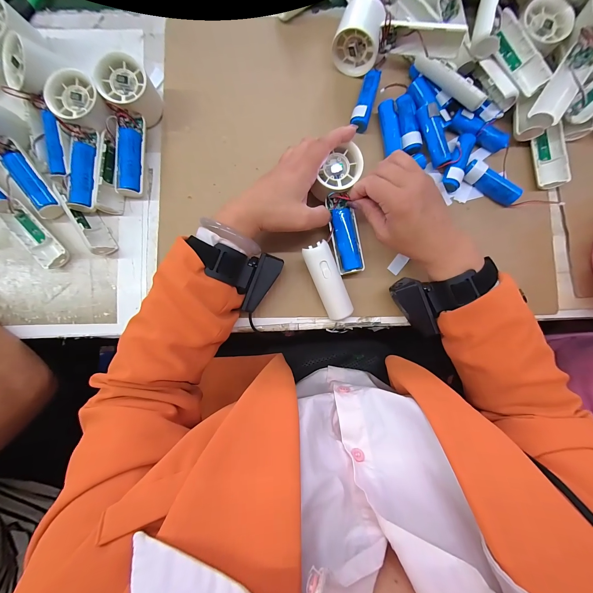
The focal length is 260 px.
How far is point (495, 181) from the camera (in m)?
0.322
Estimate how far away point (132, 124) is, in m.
0.301
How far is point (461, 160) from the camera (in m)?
0.324
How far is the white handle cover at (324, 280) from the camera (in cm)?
30.8
